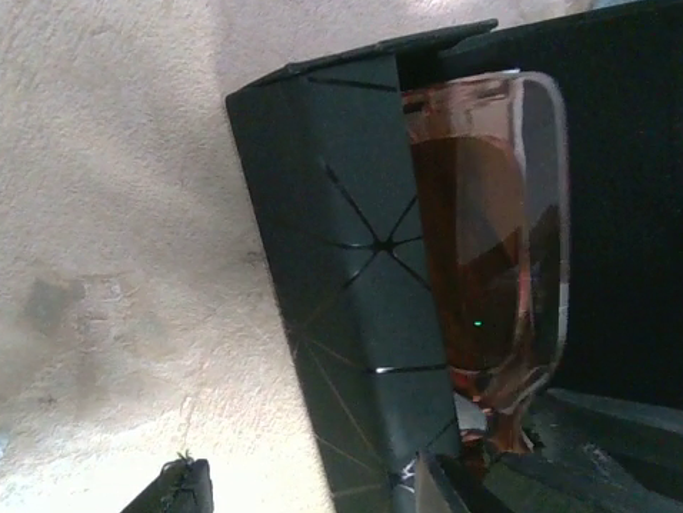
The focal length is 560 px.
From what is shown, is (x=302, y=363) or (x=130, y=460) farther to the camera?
(x=302, y=363)

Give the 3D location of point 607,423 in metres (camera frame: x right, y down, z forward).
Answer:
(0.058, 0.037, 0.123)

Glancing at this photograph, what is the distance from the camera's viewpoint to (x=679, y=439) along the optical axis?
0.380 feet

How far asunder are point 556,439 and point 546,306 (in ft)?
0.105

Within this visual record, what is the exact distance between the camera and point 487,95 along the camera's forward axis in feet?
0.385

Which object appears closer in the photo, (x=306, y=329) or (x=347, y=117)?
(x=347, y=117)

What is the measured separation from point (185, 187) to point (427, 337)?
0.192ft

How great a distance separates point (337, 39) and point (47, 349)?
0.300 ft

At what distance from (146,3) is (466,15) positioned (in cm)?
9.1

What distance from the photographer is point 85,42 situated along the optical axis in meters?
0.097

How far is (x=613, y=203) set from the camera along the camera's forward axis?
0.141 meters

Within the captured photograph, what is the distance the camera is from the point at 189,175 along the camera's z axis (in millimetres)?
112

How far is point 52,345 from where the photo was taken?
9.8 cm

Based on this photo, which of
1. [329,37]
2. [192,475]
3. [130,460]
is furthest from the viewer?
[329,37]

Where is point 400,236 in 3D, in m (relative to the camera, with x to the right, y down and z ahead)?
(0.011, -0.004, 0.110)

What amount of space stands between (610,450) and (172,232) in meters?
0.107

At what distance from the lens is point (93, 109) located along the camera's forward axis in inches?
3.89

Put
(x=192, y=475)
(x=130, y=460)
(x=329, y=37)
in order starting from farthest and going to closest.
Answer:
(x=329, y=37)
(x=130, y=460)
(x=192, y=475)

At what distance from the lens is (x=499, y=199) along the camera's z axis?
4.79 inches

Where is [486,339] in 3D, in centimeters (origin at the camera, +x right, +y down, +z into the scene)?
(3.3, 1.9, 12.8)

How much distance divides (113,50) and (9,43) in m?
0.017

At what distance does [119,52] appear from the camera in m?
0.101
